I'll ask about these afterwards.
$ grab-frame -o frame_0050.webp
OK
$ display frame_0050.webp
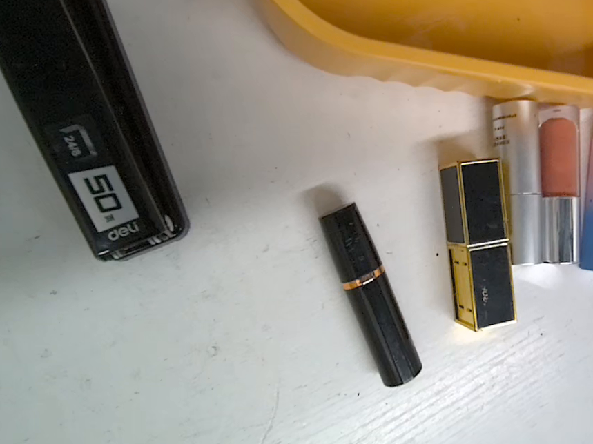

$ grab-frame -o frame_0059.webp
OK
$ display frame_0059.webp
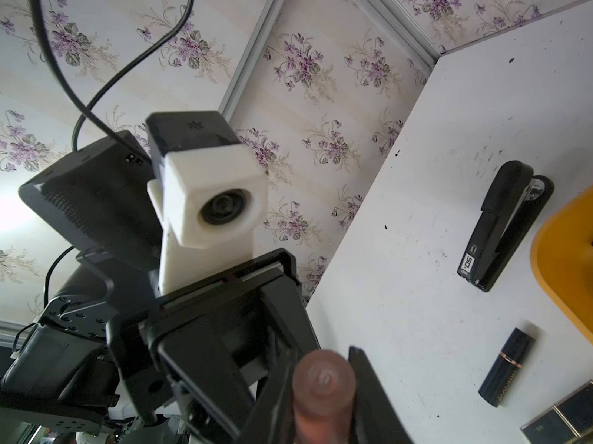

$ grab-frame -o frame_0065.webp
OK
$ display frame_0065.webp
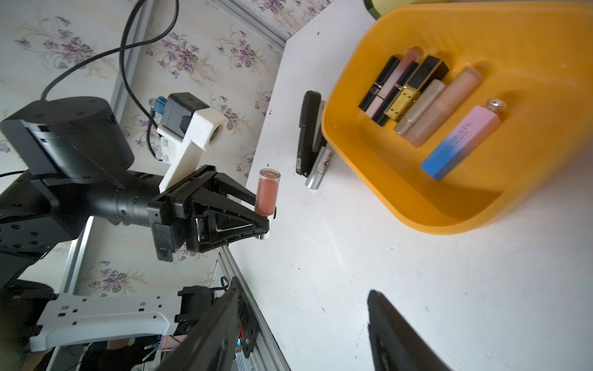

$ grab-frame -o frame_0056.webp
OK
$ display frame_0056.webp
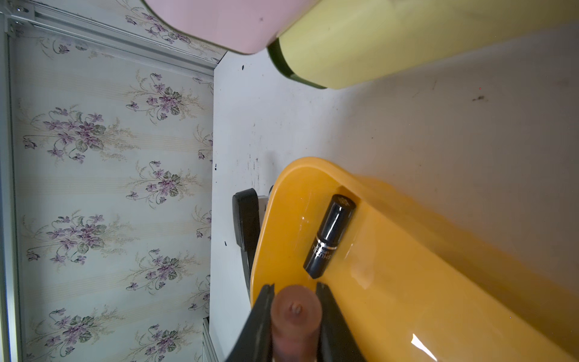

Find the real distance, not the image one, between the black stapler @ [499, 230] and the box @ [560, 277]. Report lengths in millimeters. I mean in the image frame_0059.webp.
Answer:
Roughly 78 mm in a straight line.
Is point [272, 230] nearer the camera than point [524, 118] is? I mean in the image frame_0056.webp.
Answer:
No
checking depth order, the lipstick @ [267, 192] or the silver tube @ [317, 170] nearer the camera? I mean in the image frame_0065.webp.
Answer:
The lipstick is nearer the lens.
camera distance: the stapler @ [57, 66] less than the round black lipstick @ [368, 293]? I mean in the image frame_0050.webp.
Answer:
Yes
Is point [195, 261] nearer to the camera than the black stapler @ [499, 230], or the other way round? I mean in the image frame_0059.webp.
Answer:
Point [195, 261], by the look of it.
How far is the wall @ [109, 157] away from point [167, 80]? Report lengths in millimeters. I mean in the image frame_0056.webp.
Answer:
That's roughly 237 mm.
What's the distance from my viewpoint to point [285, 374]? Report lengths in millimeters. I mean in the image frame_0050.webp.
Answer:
It's about 215 mm away.
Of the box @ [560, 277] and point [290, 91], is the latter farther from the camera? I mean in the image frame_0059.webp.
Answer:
Yes
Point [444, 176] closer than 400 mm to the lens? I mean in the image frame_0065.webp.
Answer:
Yes
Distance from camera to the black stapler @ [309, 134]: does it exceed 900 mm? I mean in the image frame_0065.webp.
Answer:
No
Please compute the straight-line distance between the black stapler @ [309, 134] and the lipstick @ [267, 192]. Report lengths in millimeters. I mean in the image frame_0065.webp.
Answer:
Just about 205 mm.
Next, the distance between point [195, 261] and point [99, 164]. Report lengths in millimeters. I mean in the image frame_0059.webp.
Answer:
Around 80 mm.
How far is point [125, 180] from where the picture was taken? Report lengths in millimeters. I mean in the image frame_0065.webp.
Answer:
The camera is 219 mm from point [125, 180].
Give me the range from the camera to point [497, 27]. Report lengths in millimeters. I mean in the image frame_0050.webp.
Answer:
Approximately 221 mm.
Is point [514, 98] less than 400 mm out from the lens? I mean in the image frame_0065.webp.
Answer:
Yes
